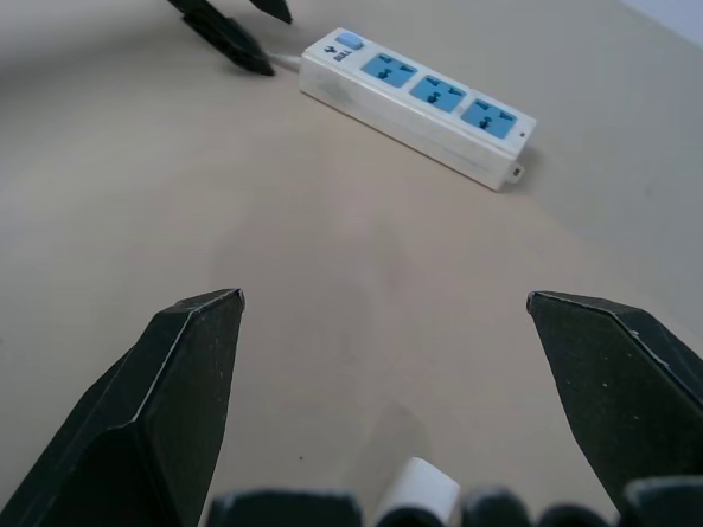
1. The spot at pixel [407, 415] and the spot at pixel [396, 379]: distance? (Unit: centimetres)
about 1.8 centimetres
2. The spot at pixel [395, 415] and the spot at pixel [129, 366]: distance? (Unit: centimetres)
about 17.5 centimetres
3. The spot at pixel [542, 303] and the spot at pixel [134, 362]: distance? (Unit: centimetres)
about 7.9 centimetres
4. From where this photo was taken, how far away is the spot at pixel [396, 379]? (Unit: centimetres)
about 23.3 centimetres
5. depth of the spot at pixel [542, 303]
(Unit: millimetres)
about 99 millimetres
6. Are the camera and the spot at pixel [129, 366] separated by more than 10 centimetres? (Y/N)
N
